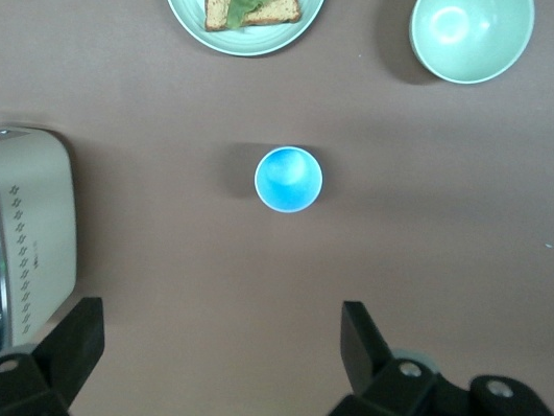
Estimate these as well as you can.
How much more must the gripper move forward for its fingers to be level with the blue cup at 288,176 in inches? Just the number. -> 15.0
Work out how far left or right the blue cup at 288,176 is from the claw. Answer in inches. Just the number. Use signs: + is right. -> +2.5
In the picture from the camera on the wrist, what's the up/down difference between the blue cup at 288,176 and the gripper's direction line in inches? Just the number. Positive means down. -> -0.8
